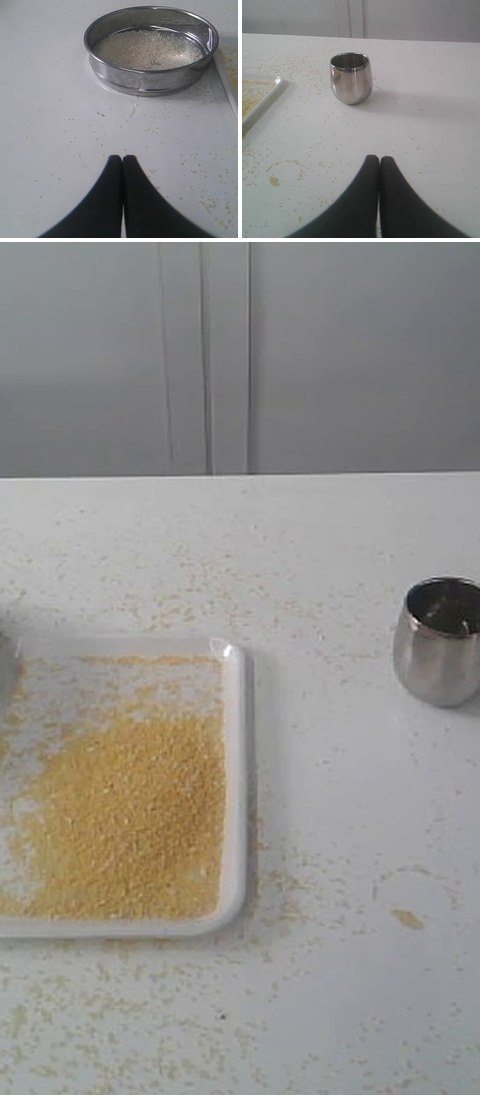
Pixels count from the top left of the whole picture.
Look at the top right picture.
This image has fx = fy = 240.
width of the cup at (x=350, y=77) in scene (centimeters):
7.7
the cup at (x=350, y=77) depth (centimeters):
41.6
